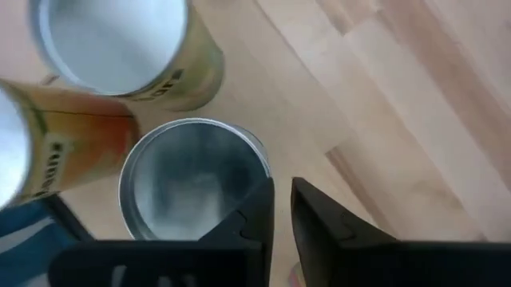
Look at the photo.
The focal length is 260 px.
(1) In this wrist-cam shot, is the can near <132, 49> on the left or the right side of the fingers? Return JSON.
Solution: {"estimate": "left"}
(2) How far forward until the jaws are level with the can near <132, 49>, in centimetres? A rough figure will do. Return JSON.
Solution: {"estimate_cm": 2}
